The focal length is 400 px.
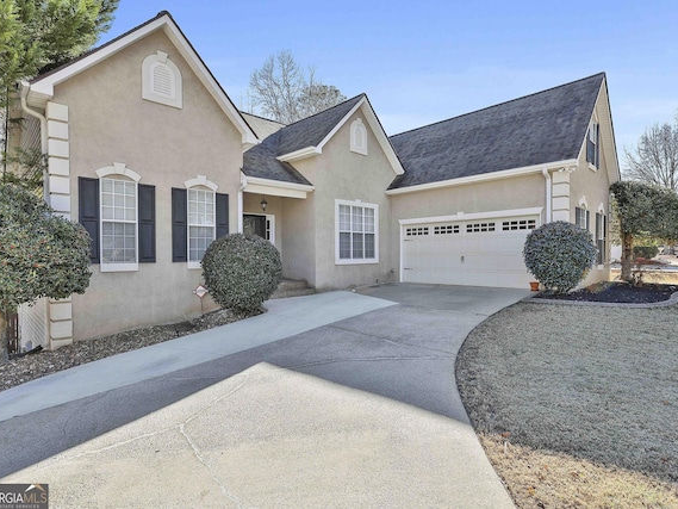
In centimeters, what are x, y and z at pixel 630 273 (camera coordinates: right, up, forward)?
(1162, -75, 1531)

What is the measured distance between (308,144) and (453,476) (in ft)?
36.4

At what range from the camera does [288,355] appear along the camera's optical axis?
6.29 metres

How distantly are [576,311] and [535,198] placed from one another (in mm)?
4051

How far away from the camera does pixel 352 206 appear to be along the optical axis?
13.7 m

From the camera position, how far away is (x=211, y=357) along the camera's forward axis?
6.44 m

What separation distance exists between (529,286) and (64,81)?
12547 millimetres

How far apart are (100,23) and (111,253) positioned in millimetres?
7060

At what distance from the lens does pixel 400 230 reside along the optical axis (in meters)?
15.0

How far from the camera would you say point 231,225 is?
10.5 metres

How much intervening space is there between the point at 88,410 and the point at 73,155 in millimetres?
5655

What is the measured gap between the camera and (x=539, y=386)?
4.83 meters

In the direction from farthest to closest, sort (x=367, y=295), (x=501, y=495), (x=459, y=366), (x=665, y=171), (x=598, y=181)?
(x=665, y=171)
(x=598, y=181)
(x=367, y=295)
(x=459, y=366)
(x=501, y=495)

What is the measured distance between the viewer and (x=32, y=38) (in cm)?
930

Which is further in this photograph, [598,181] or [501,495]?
[598,181]

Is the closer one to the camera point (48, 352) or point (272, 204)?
point (48, 352)

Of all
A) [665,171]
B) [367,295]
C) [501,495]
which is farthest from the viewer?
[665,171]

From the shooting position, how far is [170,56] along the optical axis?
9.41m

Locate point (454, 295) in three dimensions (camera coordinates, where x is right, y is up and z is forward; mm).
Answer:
(3379, -1176, 11417)

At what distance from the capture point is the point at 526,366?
557 centimetres

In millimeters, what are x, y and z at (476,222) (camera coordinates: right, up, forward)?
(4573, 1076, 13012)

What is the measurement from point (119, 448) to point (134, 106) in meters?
7.66

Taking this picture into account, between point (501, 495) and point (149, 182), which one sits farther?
point (149, 182)
